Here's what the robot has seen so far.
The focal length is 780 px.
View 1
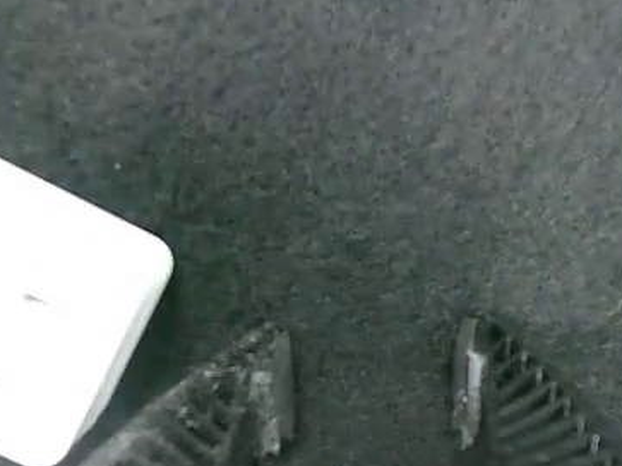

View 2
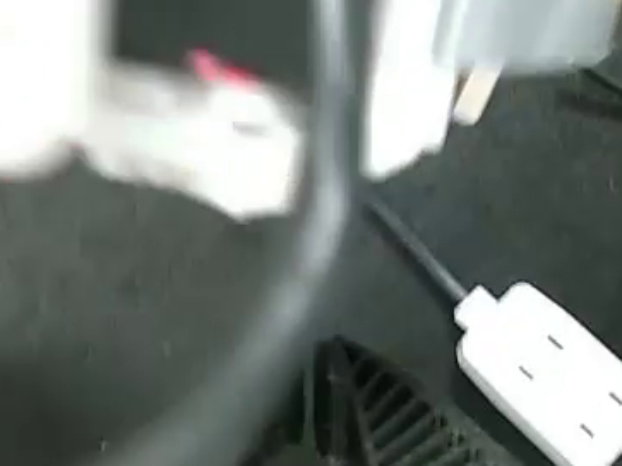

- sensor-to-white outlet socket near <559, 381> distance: 21 centimetres
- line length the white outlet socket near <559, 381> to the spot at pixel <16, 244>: 16 centimetres
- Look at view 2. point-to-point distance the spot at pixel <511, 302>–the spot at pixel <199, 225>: 9 centimetres
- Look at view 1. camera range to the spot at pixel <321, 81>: 11 centimetres
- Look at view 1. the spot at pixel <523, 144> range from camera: 11 centimetres
